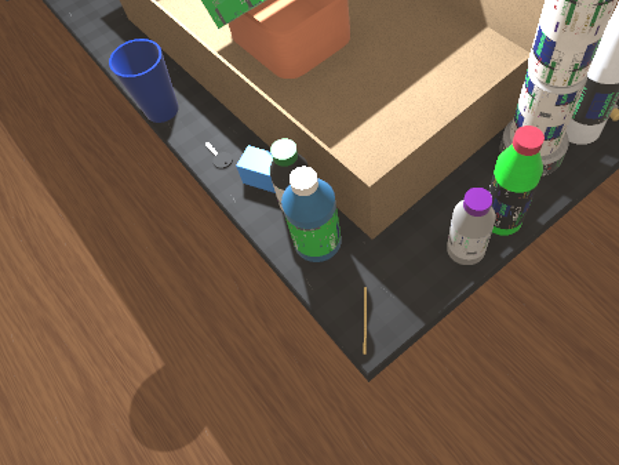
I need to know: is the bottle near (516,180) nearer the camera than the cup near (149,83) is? yes
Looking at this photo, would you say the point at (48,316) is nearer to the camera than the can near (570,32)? no
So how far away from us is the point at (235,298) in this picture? about 1396 mm
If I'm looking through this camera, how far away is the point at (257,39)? about 854 mm
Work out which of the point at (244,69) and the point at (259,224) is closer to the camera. the point at (259,224)
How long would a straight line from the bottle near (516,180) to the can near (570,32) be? about 156 mm
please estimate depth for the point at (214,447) about 1228 mm
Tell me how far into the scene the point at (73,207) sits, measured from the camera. about 1593 mm
